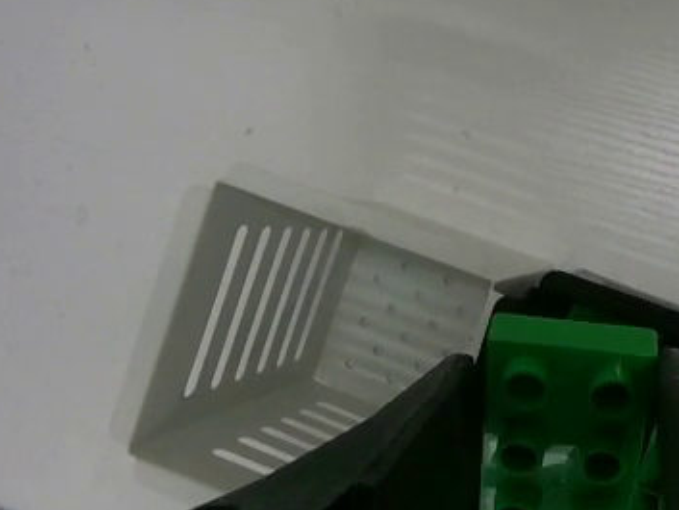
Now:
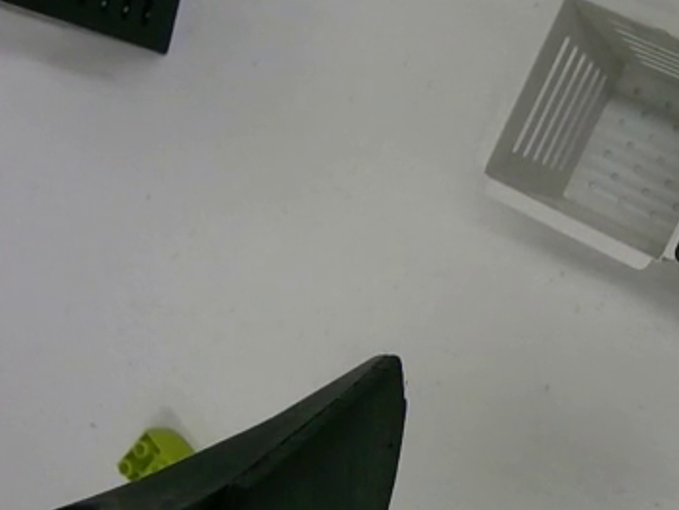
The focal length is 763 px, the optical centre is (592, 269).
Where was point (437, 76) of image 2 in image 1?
[128, 233]
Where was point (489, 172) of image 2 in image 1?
[134, 451]
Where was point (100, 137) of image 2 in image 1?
out of view
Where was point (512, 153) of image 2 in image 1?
[184, 397]
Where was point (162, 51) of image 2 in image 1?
out of view
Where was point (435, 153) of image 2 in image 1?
[138, 335]
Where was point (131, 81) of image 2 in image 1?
out of view
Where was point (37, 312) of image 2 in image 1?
out of view
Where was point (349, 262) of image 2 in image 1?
[39, 491]
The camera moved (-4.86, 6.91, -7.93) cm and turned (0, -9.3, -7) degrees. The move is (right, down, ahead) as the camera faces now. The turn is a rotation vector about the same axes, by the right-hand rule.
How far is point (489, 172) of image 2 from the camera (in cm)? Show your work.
Match in image 1: (134, 451)
Lens distortion: small
Without the rotation = (134, 451) rotated by (0, 9.3, 7) degrees = (272, 391)
Parallax in y = 391 - 172 = 219 px
Pixels from centre = 391 - 269 = 122 px
Depth = (focal length × move down - pixels from centre × move ahead) / parallax = (763 × 6.91 - 122 × (-7.93)) / 219 = (5272.33 - (-967.46)) / 219 = 6239.79 / 219 = 28.5 cm
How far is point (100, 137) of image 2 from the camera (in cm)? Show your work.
Match in image 1: out of view, so can't triangulate
Depth ≈ 46.1 cm
